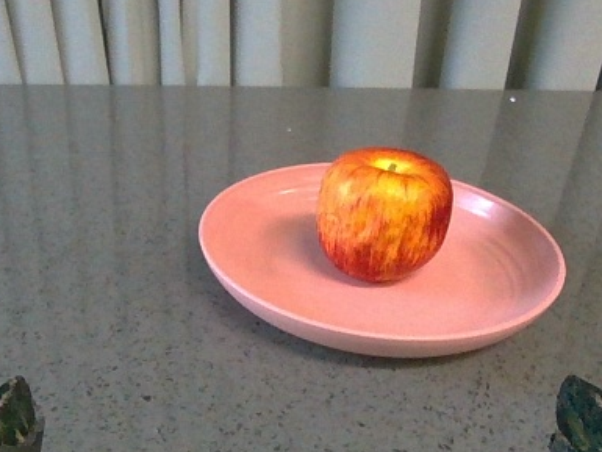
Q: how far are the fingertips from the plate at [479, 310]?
24.5 centimetres

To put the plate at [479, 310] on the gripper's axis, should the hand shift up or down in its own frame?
Down

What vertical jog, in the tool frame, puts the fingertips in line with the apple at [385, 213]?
Down 6.4 centimetres

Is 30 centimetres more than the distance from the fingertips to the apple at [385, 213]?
Yes

